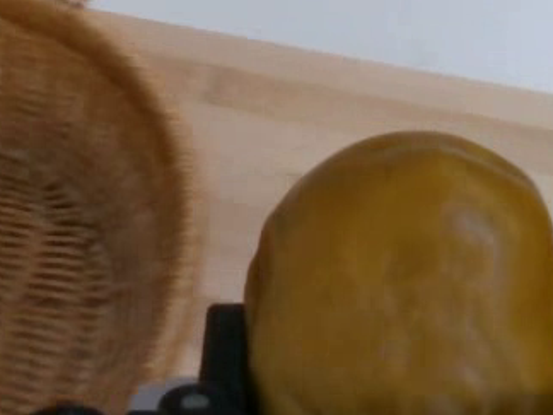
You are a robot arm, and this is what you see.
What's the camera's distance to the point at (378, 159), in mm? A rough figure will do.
167
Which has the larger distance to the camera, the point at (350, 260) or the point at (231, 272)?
point at (231, 272)
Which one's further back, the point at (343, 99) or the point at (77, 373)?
point at (343, 99)
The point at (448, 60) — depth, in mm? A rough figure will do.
504
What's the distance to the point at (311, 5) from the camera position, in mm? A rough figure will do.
525
